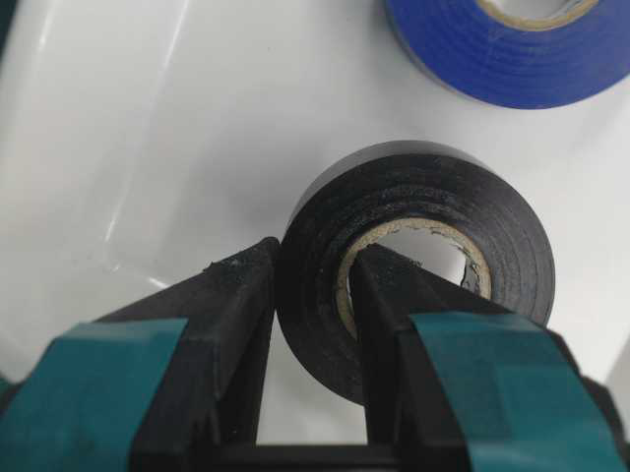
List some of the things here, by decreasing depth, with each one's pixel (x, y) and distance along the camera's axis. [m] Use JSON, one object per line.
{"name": "white plastic tray", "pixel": [145, 145], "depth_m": 0.184}
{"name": "blue electrical tape roll", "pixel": [484, 53], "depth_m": 0.157}

